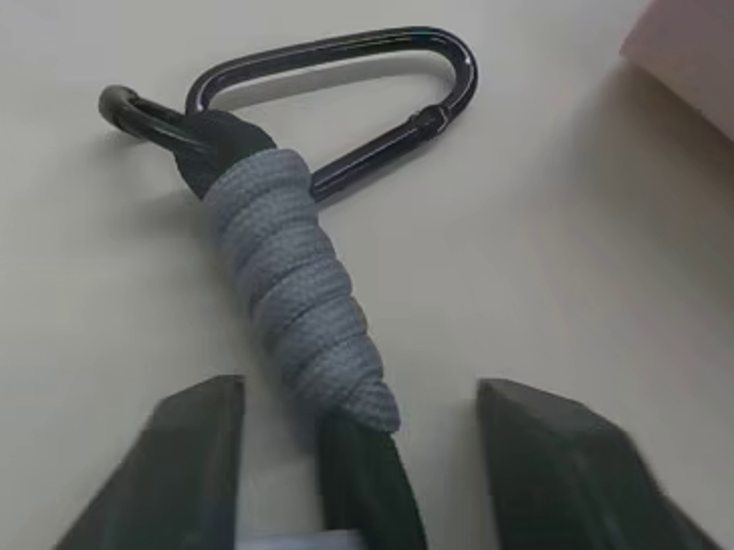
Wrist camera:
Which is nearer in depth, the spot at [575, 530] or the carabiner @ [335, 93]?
Going with the spot at [575, 530].
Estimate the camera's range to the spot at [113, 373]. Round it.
0.10 meters from the camera.
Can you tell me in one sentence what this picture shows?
A dark strap wrapped in grey cord and attached to a black carabiner lies on a pale surface, with two dark gripper fingers at the bottom and part of a pinkish object in the top right corner.
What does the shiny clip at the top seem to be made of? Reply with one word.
Metal
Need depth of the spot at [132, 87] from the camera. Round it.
Its depth is about 0.12 meters.
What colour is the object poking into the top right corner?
It is a dull pink.
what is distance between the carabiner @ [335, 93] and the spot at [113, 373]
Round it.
I get 0.05 meters.
